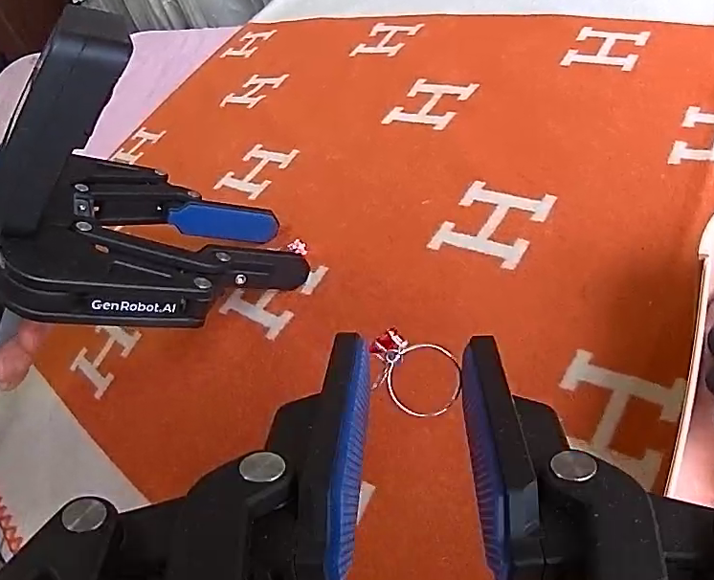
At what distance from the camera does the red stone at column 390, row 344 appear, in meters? Approx. 0.244 m.
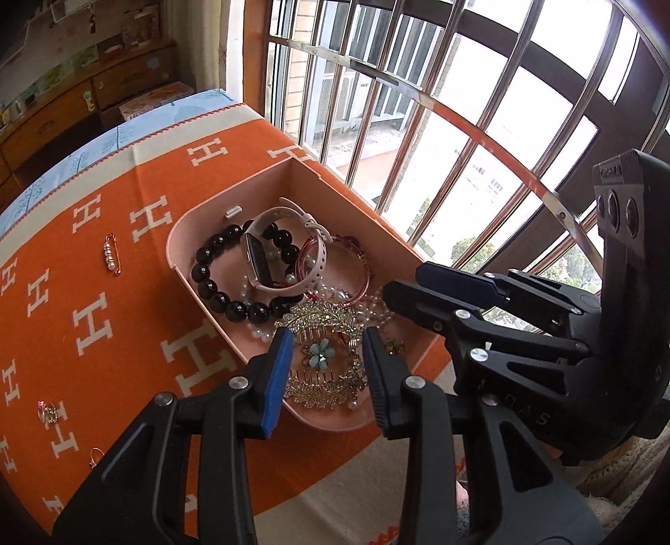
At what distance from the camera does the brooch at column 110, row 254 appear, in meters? Approx. 0.177 m.
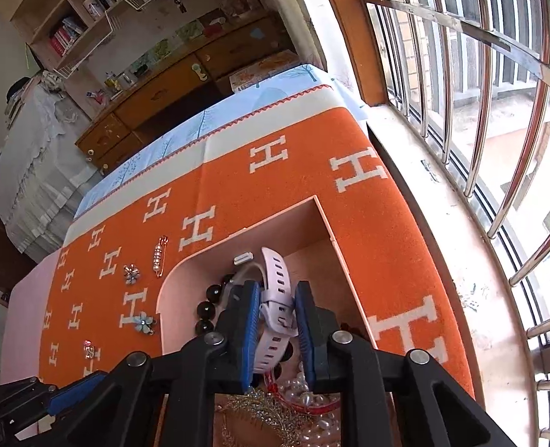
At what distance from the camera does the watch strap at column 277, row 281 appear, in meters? Approx. 0.118 m.
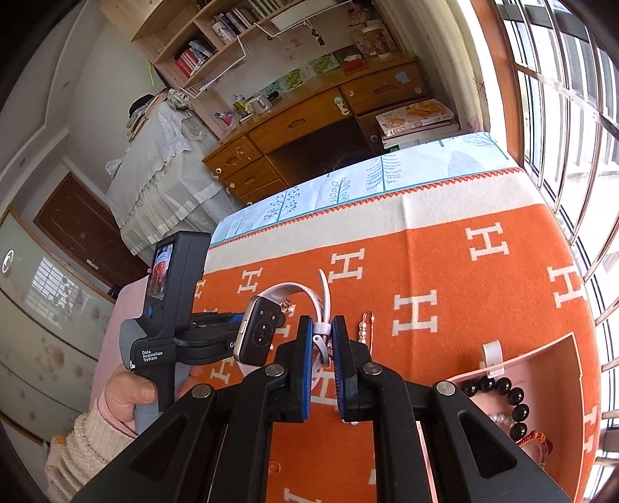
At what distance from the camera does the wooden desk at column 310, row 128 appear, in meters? Approx. 0.931 m.
